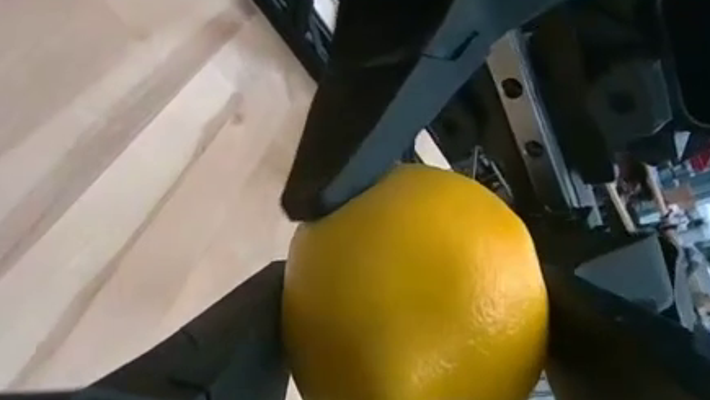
| the surface at (x=506, y=232) distance to camera (cm) | 9 |
| the surface at (x=211, y=71) distance to camera (cm) | 48 |
| the surface at (x=31, y=217) distance to camera (cm) | 31 |
| the surface at (x=518, y=353) distance to camera (cm) | 8 |
